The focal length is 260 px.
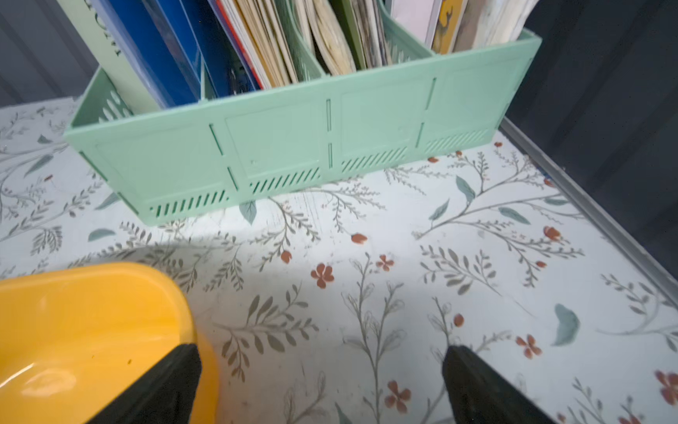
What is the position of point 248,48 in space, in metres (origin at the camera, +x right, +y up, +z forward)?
(-0.065, 0.110, 0.184)

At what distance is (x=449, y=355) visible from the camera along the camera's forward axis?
97 millimetres

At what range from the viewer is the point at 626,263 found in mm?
198

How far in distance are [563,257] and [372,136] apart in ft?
0.538

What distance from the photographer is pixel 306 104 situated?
18.0 cm

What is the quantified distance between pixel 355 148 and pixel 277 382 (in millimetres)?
168

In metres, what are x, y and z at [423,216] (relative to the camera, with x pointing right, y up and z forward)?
(0.070, -0.004, 0.224)

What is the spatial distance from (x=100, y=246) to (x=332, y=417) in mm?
218

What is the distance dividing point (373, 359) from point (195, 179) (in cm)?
17.3

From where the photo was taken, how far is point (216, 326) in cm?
16.9

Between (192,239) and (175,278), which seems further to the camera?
(192,239)

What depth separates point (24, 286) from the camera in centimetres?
12.0

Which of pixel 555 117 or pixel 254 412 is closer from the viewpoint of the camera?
pixel 254 412

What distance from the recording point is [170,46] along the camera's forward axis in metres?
0.169

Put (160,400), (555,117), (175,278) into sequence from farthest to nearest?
(555,117)
(175,278)
(160,400)

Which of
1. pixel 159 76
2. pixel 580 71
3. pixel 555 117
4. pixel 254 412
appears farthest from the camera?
pixel 555 117

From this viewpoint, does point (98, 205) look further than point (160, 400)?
Yes

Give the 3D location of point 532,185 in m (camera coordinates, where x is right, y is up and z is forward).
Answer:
(0.170, 0.022, 0.240)

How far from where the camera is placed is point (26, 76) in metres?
0.344

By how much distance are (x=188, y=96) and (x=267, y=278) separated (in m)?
0.140

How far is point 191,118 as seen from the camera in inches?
6.38

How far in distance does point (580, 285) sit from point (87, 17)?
0.383 m

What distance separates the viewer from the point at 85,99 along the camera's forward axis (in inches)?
6.63
